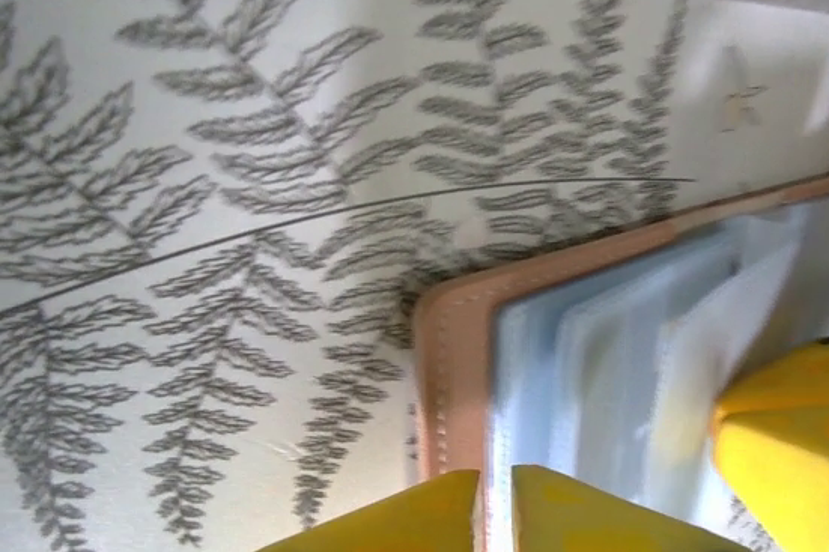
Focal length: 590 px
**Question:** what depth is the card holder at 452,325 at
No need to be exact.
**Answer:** about 9 centimeters

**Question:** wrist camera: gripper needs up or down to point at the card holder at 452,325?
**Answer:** up

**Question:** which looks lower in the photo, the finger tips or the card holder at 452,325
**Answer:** the finger tips

